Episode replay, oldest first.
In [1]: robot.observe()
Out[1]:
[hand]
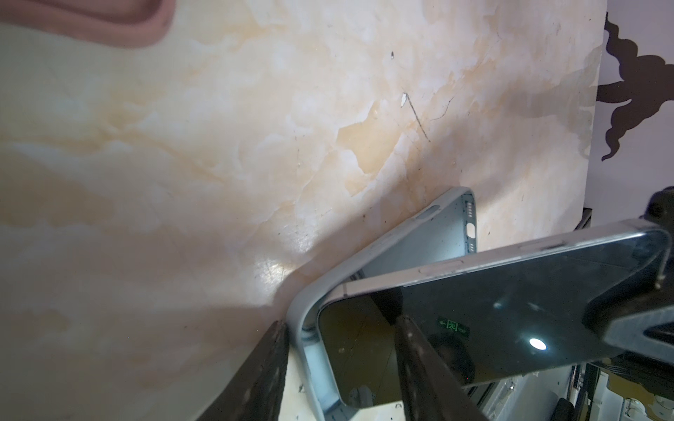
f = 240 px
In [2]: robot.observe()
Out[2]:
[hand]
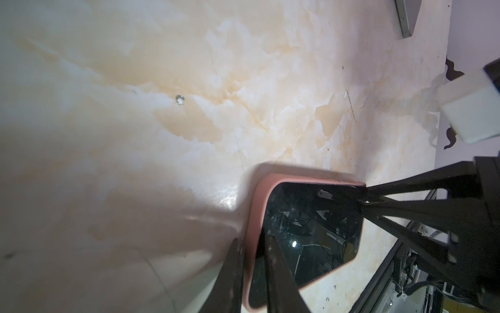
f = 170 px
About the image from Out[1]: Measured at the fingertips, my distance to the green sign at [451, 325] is five centimetres.
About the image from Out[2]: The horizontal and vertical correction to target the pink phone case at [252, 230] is zero centimetres to the right and one centimetre up.
